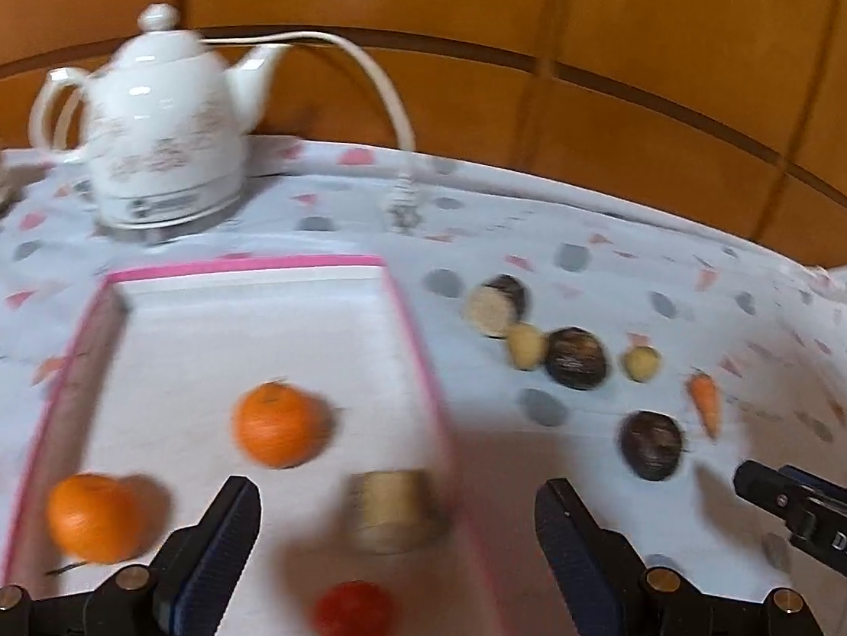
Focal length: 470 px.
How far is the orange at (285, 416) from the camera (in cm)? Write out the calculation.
Actual size ≈ 3.8 cm
Endpoints: (264, 467), (298, 388)
Size in pixels = √((298 - 264)² + (467 - 388)²) = 86 px
Depth = focal length × actual size / size in pixels = 470 × 3.8 / 86 = 20.8 cm
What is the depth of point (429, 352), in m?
0.287
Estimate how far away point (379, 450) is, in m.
0.226
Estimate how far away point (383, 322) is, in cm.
29.3
